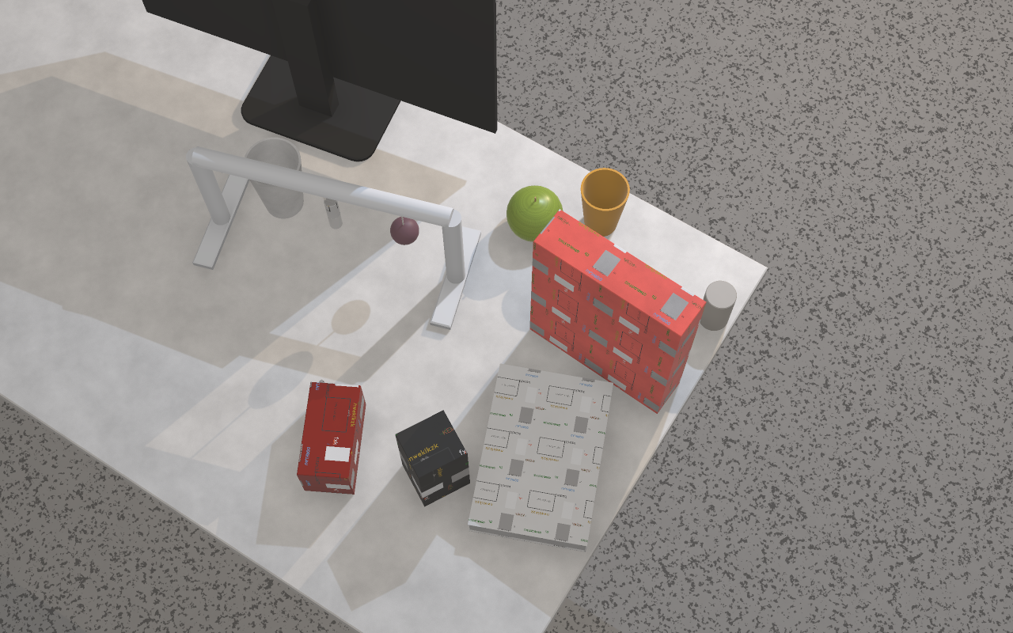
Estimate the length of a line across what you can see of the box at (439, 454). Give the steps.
True size ~ 7.8 cm
Endpoints: (407, 472), (461, 443)
Apparent size = sqrt((461 - 407)**2 + (472 - 443)**2) = 61 px
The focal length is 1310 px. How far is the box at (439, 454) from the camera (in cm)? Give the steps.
Depth = focal length * true size / apparent size = 1310 * 7.8 / 61 = 167.5 cm
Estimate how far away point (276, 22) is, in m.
1.86
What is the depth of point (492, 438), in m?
1.76
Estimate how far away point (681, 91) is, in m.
2.86
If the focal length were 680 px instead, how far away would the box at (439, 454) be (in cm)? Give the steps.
Depth = focal length * true size / apparent size = 680 * 7.8 / 61 = 87.0 cm
